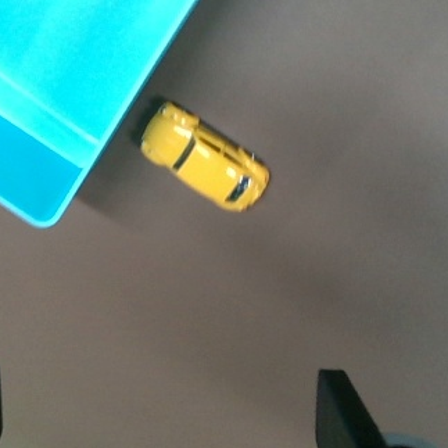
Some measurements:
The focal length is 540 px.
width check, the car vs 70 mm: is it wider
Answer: no
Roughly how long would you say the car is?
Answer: 107 mm
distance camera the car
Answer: 414 mm
